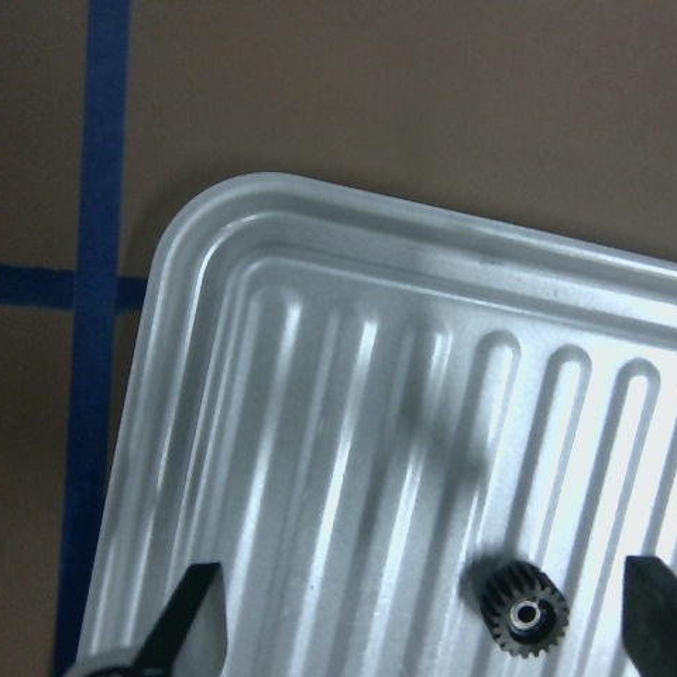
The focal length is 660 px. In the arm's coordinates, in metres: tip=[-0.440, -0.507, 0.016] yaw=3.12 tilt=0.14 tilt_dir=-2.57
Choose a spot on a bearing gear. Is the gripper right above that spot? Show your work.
Bearing gear: pixel (523, 607)
Going straight down, the gripper lands at: (406, 547)
Gap right in the image ≈ 0.031 m
Gap up in the image ≈ -0.016 m
Image right, in the arm's axes = (cos(yaw), sin(yaw)) = (cos(3.12), sin(3.12)) = (-1.000, 0.022)
Image up, in the arm's axes = (-sin(yaw), cos(yaw)) = (-0.022, -1.000)
Move = gap right · image right + gap up · image up = 0.031 · (-1.000, 0.022) + (-0.016) · (-0.022, -1.000) = (-0.031, 0.017) m
Target = tip + move = (-0.440, -0.507) + (-0.031, 0.017) = (-0.471, -0.490) m
Distance to move = √((-0.031)² + 0.017²) = 0.035 m
Lined up (within 0.02 m)? 0.035 ≥ 0.02, so no
